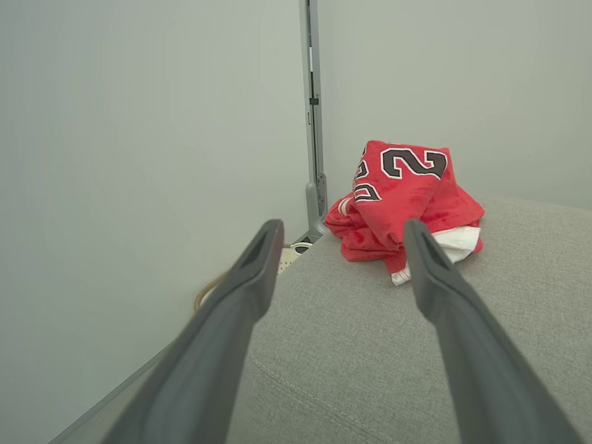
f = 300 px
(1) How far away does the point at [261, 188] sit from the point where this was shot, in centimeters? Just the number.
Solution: 77.4
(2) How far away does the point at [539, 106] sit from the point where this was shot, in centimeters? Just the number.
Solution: 62.9
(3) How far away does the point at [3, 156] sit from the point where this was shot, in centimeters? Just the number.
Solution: 37.8
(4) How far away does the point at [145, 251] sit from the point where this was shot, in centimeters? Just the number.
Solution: 55.6
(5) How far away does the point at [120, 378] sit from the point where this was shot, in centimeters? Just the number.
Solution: 56.5
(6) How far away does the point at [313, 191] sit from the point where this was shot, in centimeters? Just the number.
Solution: 96.2
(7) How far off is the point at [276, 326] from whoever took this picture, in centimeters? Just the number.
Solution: 31.3
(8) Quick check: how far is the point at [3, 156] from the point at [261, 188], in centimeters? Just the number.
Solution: 47.6
